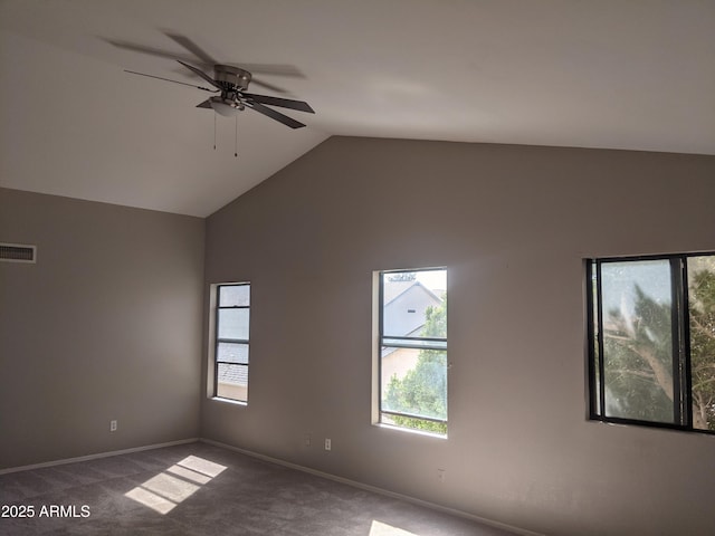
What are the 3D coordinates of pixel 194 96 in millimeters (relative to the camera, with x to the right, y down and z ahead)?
(-1435, -1514, 4762)

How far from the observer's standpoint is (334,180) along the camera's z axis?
18.9 ft

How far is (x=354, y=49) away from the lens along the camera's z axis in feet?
9.01

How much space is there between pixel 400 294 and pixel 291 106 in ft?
7.64

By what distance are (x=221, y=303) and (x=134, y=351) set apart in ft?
4.10

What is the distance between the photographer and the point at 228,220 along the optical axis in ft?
23.2

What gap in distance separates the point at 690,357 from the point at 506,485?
164cm

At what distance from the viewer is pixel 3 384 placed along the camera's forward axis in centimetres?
557

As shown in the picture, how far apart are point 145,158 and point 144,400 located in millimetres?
2981

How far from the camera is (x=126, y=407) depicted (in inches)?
255

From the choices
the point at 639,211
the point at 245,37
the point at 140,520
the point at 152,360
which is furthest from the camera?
the point at 152,360

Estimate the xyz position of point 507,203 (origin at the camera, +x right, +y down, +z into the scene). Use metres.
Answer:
(1.22, -0.52, 4.38)

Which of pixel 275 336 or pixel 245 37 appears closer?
pixel 245 37

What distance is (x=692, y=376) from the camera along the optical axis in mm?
3496

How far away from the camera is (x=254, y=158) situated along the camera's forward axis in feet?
19.9

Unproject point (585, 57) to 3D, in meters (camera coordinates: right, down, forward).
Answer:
(0.91, -0.84, 2.16)

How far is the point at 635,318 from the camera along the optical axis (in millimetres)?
3750

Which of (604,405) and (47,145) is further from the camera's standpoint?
(47,145)

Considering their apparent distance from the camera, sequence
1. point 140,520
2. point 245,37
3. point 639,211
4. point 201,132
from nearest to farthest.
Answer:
point 245,37
point 639,211
point 140,520
point 201,132

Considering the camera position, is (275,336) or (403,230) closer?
(403,230)

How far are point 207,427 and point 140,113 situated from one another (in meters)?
4.09

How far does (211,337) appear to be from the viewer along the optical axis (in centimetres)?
724

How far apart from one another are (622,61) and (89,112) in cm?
436
